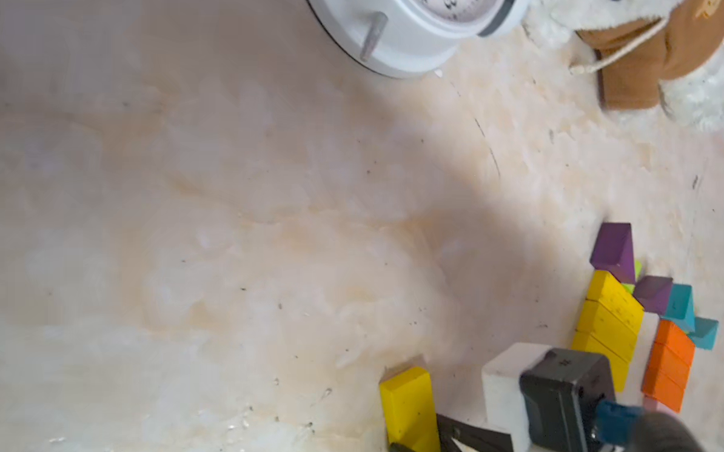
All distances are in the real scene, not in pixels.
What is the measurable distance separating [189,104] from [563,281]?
30.7 cm

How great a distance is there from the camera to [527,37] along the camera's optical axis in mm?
311

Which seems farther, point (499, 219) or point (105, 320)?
point (499, 219)

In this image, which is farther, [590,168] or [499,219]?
[590,168]

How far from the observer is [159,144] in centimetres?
19.4

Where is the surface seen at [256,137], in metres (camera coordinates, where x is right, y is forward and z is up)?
(-0.049, 0.213, 0.039)

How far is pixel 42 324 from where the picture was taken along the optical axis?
0.175 meters

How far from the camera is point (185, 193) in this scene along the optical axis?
7.81 inches

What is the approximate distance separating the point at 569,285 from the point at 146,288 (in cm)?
32.2

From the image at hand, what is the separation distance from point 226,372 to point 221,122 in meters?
0.112

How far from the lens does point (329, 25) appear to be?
22.5 cm

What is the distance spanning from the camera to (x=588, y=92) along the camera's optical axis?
354 mm

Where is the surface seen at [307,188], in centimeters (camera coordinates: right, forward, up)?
(-2.7, 22.6, 1.8)

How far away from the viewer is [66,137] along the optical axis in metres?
0.179

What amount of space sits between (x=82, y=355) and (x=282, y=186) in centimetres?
10.7

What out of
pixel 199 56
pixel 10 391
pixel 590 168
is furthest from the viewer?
pixel 590 168

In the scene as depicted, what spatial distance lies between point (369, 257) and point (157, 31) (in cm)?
14.0

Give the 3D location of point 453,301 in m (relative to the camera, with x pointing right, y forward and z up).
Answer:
(0.065, 0.277, -0.050)

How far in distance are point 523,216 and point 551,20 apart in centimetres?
13.6

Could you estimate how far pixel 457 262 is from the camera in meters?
0.279

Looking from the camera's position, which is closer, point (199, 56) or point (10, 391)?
point (10, 391)

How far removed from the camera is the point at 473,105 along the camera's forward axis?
11.20 inches

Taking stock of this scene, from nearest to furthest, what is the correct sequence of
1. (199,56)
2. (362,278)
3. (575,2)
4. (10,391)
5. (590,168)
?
1. (10,391)
2. (199,56)
3. (362,278)
4. (575,2)
5. (590,168)
